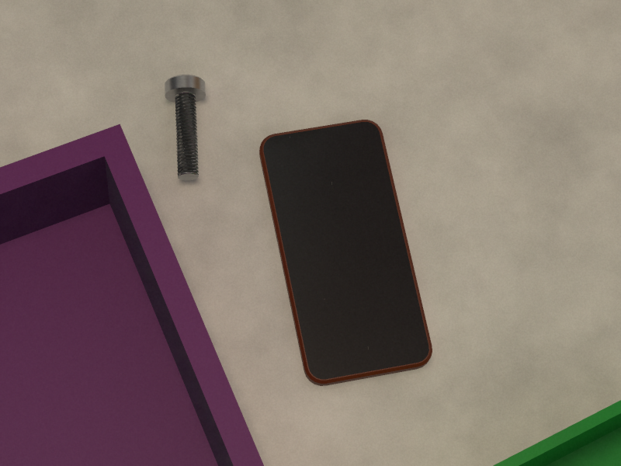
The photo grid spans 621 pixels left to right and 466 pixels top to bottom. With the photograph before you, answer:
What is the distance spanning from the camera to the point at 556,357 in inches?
36.70

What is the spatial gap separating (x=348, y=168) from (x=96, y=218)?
0.142 meters

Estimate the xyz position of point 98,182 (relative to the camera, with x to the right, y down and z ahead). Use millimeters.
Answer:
(-112, -27, 902)

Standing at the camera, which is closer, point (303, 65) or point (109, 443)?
point (109, 443)

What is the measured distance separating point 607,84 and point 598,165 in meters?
0.052

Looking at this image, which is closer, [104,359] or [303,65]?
[104,359]

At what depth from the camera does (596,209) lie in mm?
962

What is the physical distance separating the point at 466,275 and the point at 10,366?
0.831 feet

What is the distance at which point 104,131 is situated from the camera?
875 millimetres

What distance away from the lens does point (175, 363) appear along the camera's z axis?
91.2 centimetres

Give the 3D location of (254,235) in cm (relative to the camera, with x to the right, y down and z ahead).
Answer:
(-3.1, 0.2, 94.2)

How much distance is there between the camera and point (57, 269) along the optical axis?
924 millimetres

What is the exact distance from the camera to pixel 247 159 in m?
0.956

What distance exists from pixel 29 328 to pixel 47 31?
0.579ft

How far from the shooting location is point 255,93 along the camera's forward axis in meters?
0.970

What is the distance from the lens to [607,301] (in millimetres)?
945

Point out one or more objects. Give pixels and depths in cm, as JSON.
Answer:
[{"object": "bolt", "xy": [185, 120], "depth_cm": 94.3}]
